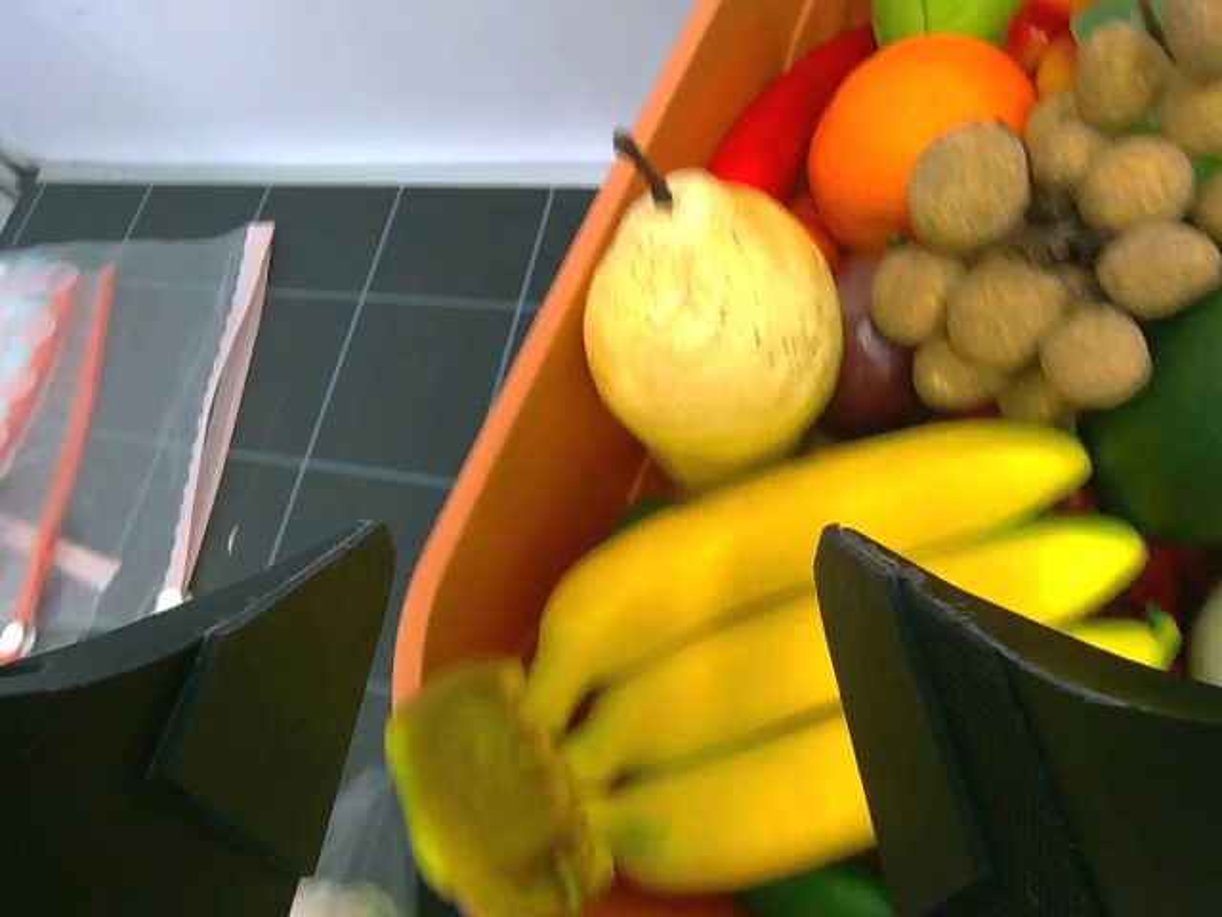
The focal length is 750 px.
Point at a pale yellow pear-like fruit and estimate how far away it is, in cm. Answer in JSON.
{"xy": [711, 325], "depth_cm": 18.2}
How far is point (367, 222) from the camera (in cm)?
47.2
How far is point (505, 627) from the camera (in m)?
0.23
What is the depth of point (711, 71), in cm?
25.1
